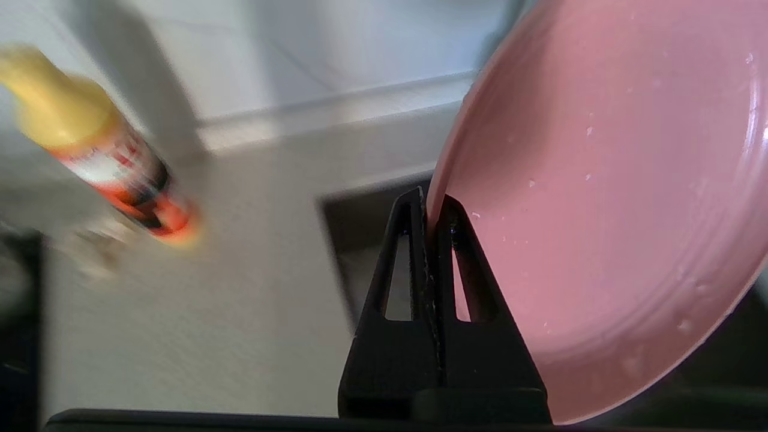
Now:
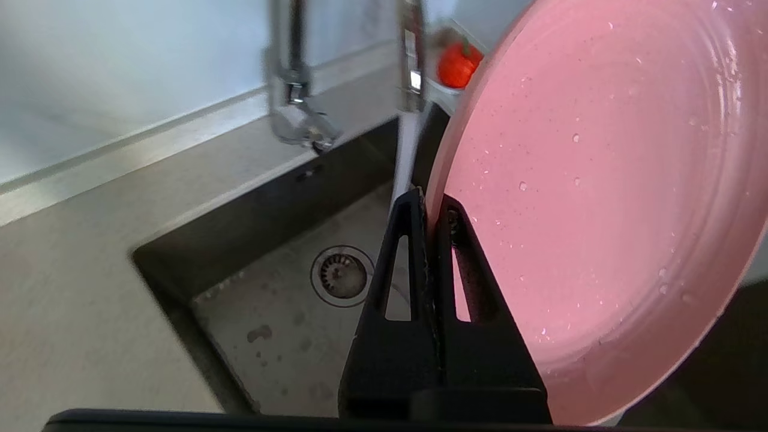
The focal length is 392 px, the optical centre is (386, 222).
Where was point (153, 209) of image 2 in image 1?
[347, 164]
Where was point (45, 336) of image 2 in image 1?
[246, 250]
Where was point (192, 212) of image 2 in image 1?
[379, 176]
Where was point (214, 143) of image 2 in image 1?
[413, 115]
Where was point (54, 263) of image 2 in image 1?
[263, 190]
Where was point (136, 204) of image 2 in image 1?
[335, 156]
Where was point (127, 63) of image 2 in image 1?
[370, 26]
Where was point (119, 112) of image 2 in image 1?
[347, 70]
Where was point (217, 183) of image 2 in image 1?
[407, 155]
